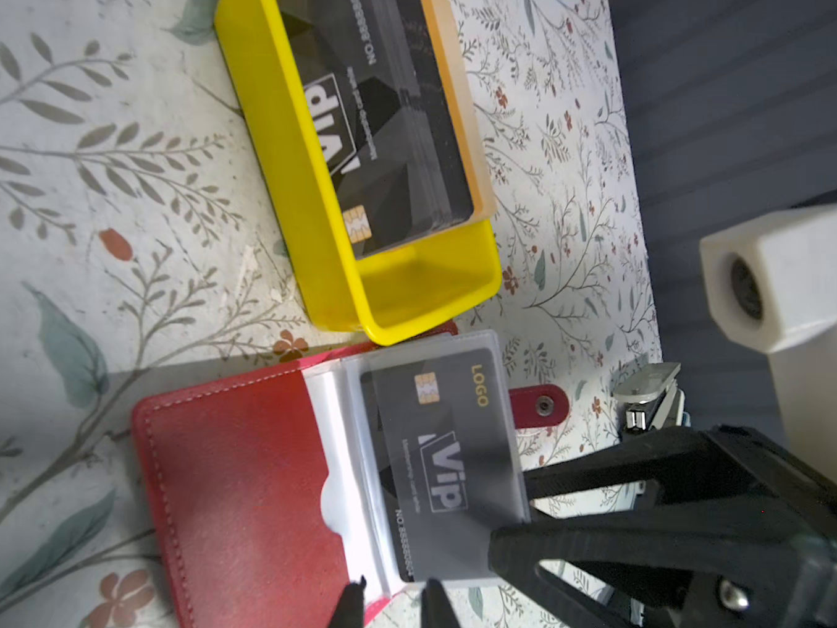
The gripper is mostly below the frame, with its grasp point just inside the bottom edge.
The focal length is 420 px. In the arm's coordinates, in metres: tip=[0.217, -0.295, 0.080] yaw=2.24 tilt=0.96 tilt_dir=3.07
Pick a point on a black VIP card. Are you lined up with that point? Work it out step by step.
Black VIP card: at (439, 459)
Spot straight below the gripper: (260, 562)
Gap right in the image ≈ 0.058 m
Gap up in the image ≈ 0.030 m
Image right, in the arm's axes = (cos(yaw), sin(yaw)) = (cos(2.24), sin(2.24)) = (-0.620, 0.784)
Image up, in the arm's axes = (-sin(yaw), cos(yaw)) = (-0.784, -0.620)
Move = gap right × image right + gap up × image up = 0.058 × (-0.620, 0.784) + 0.030 × (-0.784, -0.620) = (-0.059, 0.027) m
Goal = tip + move = (0.217, -0.295) + (-0.059, 0.027) = (0.158, -0.268) m
Distance to move = √((-0.059)² + 0.027²) = 0.065 m
Lined up (within 0.02 m)? 0.065 ≥ 0.02, so no
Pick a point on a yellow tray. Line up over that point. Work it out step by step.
Yellow tray: at (299, 189)
Spot straight below the gripper: (260, 562)
Gap right in the image ≈ -0.003 m
Gap up in the image ≈ 0.114 m
Image right, in the arm's axes = (cos(yaw), sin(yaw)) = (cos(2.24), sin(2.24)) = (-0.620, 0.784)
Image up, in the arm's axes = (-sin(yaw), cos(yaw)) = (-0.784, -0.620)
Move = gap right × image right + gap up × image up = -0.003 × (-0.620, 0.784) + 0.114 × (-0.784, -0.620) = (-0.088, -0.073) m
Goal = tip + move = (0.217, -0.295) + (-0.088, -0.073) = (0.129, -0.368) m
Distance to move = √((-0.088)² + (-0.073)²) = 0.114 m
Lined up to begin with (within 0.02 m)? 0.114 ≥ 0.02, so no
